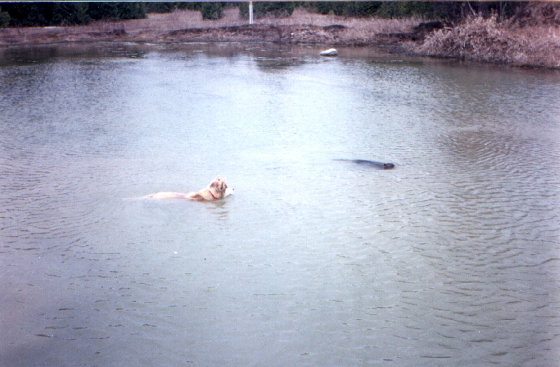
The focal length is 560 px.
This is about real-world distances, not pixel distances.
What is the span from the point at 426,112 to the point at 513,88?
17.7ft

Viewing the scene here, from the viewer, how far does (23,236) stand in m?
8.27

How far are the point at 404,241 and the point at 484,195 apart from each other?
2675 millimetres

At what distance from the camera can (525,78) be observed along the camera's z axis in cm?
2178

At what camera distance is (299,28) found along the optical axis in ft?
135

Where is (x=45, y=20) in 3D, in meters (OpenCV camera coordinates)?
(-18.40, -12.81, 43.88)

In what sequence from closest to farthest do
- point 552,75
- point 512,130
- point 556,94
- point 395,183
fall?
point 395,183 → point 512,130 → point 556,94 → point 552,75

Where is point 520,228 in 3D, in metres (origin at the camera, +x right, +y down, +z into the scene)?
(3.74, 0.70, 8.68)

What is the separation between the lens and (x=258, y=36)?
42719mm

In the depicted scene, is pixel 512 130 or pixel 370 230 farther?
pixel 512 130

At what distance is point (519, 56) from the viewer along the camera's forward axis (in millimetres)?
25109

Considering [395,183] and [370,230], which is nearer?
[370,230]

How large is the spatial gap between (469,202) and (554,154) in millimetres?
4155

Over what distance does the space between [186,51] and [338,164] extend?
26032mm

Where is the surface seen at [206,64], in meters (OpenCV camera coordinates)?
(-3.87, -6.26, 29.38)

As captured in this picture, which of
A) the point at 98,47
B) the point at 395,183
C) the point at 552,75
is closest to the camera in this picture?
the point at 395,183

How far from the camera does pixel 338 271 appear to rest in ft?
24.2

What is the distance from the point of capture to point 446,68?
2511 cm

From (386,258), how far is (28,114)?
1280 cm

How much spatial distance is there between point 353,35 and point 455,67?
1366 centimetres

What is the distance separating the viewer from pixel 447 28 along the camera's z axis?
104 ft

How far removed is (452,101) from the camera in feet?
59.6

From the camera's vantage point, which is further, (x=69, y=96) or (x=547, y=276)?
(x=69, y=96)
